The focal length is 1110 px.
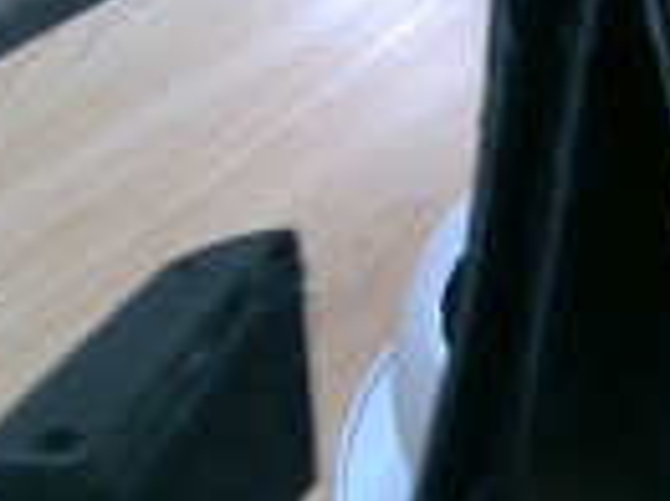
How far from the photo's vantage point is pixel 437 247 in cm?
26.2

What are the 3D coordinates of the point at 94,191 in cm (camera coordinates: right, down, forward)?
(-8.4, -2.2, 43.5)

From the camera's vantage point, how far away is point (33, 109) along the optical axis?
46.7cm

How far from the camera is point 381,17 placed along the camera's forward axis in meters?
0.469

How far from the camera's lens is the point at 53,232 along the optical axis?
425mm

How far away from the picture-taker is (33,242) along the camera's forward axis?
424mm

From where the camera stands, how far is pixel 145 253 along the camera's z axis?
0.412 metres

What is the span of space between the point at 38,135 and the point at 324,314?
0.478 ft

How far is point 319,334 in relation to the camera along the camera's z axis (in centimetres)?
37.8

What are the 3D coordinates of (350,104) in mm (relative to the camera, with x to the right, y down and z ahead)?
(8, -57, 441)

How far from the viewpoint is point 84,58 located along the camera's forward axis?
0.481 metres

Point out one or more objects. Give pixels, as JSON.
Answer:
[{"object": "wallet", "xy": [616, 253]}]
